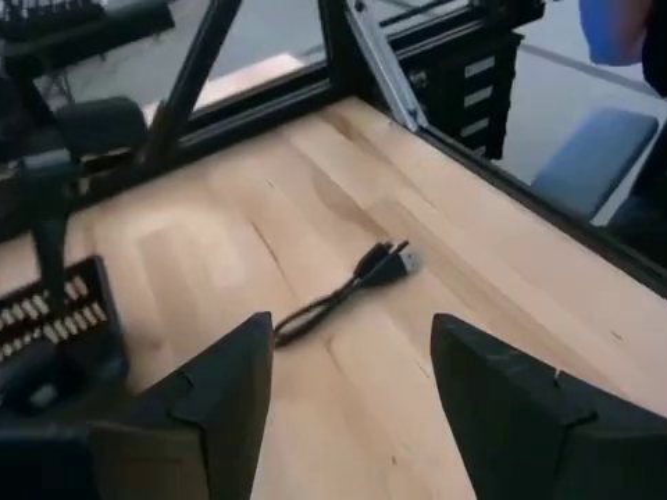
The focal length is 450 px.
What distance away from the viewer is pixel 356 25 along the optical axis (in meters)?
0.449

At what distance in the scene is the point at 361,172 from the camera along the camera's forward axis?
403 mm

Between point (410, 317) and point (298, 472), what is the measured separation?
115mm

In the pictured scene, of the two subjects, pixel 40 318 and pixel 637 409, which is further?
pixel 40 318

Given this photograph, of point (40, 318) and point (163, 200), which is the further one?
point (163, 200)

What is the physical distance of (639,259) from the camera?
0.291m

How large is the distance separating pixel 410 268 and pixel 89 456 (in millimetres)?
287

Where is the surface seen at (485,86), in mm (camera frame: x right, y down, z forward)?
(202, -218, 612)

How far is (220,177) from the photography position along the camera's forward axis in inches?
16.93

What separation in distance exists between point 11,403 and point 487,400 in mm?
286

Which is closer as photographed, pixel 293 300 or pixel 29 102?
pixel 29 102

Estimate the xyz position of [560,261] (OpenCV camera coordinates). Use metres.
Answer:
(0.149, 0.008, 0.302)

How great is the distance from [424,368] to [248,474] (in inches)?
7.69

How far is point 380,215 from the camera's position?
35.9 cm

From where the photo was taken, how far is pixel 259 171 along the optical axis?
0.428m

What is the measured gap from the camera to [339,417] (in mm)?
249

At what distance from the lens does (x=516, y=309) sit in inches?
11.07

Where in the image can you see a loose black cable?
[342,289]
